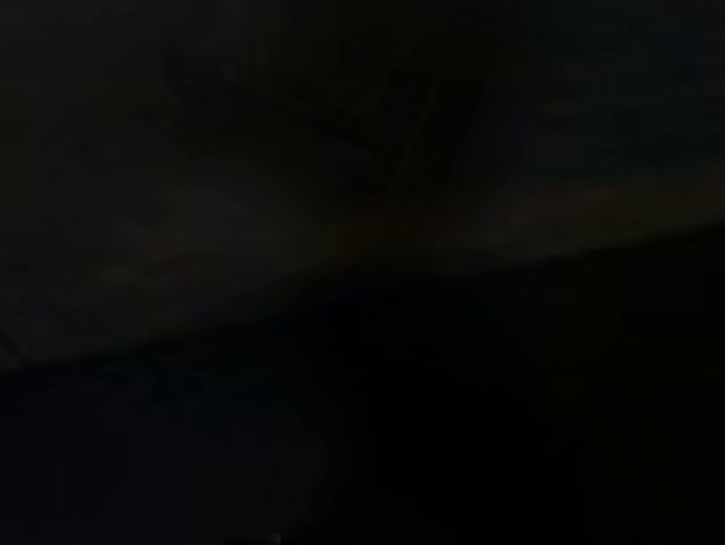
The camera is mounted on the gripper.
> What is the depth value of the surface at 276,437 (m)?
0.650m
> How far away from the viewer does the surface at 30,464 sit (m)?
0.626m
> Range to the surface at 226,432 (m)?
0.647m
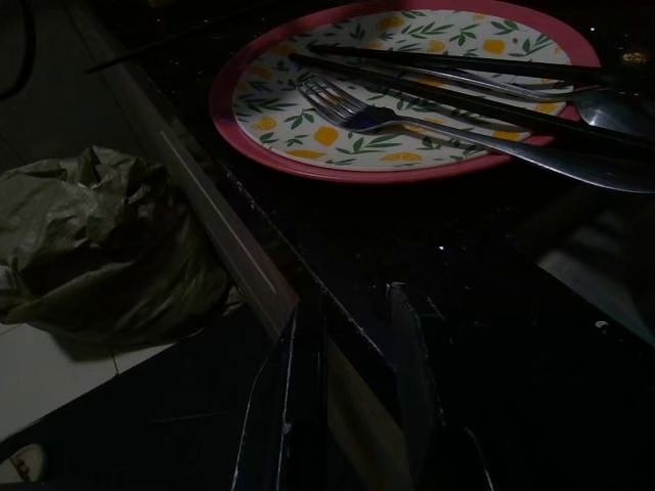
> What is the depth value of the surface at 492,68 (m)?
0.224m
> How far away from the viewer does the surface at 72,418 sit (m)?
0.812m
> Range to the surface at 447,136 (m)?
0.186m
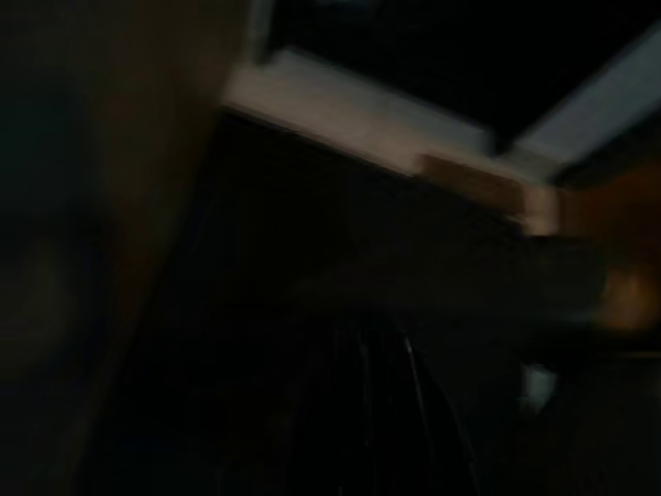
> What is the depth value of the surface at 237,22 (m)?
0.763m
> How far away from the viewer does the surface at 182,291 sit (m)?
0.830m
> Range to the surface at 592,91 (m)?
0.907m
